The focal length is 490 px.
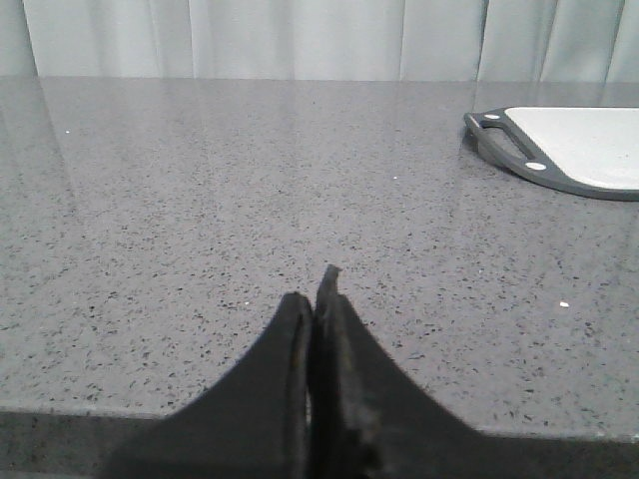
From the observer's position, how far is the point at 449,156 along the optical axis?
0.44 metres

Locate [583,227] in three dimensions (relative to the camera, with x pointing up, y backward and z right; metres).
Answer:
(-0.006, -0.318, 0.170)

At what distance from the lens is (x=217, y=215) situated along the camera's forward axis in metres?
0.34

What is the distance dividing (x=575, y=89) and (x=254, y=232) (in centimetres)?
57.3

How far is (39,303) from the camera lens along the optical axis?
0.813ft

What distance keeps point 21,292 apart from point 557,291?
277 mm

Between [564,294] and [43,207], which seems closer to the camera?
[564,294]

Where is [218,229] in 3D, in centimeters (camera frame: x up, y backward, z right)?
(-0.8, -31.7, -6.6)

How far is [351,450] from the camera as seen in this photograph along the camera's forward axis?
69 millimetres

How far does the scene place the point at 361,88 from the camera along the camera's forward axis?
695 millimetres

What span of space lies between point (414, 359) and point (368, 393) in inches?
5.63

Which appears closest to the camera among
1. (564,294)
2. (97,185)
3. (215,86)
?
(564,294)

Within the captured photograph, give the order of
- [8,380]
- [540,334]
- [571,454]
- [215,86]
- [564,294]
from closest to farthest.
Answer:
[571,454], [8,380], [540,334], [564,294], [215,86]

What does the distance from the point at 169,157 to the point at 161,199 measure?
93mm

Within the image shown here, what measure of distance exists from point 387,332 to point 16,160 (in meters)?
0.38

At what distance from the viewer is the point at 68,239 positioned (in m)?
0.31

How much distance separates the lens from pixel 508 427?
7.06 inches

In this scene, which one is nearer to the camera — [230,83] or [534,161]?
[534,161]

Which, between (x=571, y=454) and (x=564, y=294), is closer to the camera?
(x=571, y=454)

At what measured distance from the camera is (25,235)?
1.024 ft

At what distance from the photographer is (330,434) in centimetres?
8.1

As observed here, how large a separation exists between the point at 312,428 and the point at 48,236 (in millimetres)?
269

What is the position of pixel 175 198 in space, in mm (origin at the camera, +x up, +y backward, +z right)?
(14, -362, -107)
